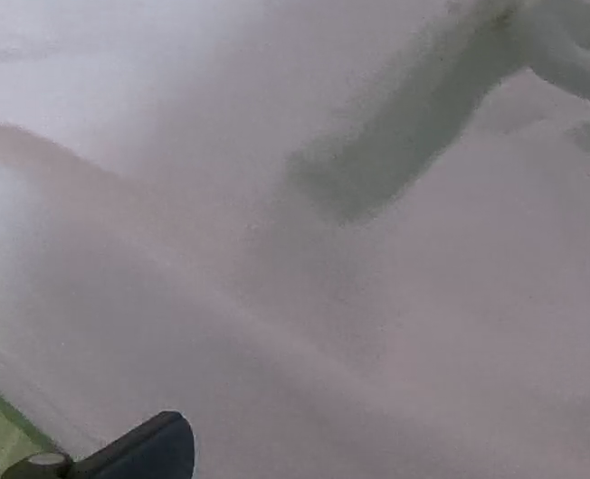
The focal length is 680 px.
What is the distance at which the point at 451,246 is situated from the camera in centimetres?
21.1

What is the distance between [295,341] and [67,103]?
6.11 inches

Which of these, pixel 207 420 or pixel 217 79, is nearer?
pixel 207 420

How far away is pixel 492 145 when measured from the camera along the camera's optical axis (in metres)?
0.23

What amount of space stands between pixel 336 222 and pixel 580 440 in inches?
4.02

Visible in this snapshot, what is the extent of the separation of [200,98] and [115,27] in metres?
0.08

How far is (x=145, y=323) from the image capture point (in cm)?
18.9

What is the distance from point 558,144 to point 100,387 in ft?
0.57

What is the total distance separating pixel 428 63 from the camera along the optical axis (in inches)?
9.00

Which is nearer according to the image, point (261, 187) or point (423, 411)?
point (423, 411)

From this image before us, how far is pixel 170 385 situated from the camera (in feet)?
0.59

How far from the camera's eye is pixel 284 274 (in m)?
0.21

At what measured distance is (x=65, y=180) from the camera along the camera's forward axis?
23.1cm

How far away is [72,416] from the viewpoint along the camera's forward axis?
17.7 centimetres

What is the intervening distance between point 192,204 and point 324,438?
9.7 centimetres

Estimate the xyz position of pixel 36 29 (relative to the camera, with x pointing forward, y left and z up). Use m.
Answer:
(0.305, 0.131, 0.102)

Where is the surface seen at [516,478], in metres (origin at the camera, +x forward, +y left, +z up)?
(0.160, -0.055, -0.062)

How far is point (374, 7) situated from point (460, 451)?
162mm

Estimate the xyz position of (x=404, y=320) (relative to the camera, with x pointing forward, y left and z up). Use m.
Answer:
(0.197, -0.032, -0.024)

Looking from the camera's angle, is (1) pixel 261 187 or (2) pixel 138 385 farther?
(1) pixel 261 187

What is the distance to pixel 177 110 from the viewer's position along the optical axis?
0.851ft
